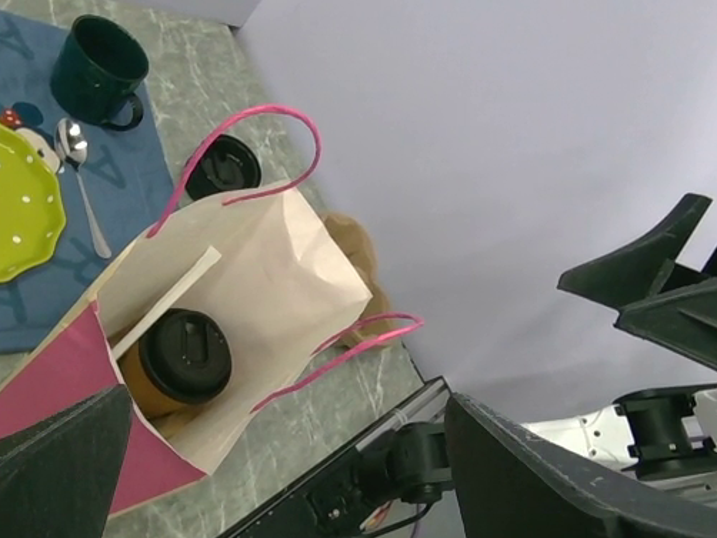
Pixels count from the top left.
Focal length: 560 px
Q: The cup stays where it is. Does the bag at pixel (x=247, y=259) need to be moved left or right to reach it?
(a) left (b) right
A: (a) left
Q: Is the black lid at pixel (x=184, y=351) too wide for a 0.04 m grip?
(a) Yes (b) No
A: (a) Yes
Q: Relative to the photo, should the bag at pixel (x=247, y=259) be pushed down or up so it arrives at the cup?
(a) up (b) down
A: (a) up
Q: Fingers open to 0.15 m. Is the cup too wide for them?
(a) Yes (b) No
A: (b) No
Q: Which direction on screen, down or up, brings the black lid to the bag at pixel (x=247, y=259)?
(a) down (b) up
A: (b) up
